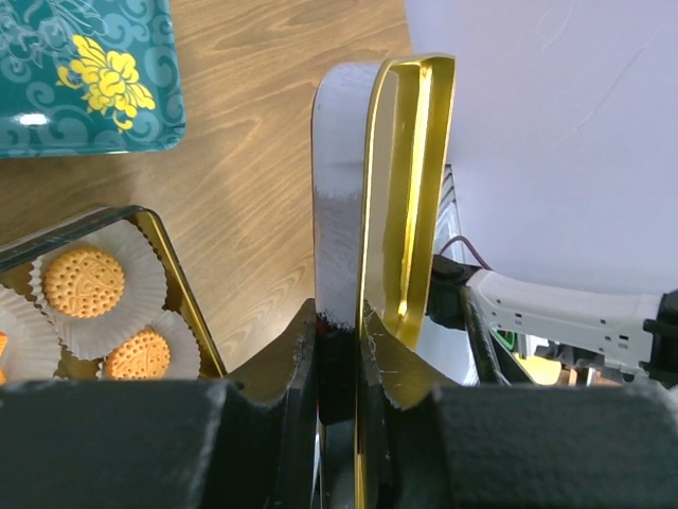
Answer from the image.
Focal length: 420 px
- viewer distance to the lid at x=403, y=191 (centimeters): 21
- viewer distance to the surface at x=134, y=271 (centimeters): 31
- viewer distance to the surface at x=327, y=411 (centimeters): 11
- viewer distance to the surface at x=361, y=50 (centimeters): 55
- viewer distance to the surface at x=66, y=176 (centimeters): 28
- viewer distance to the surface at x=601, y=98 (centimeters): 62
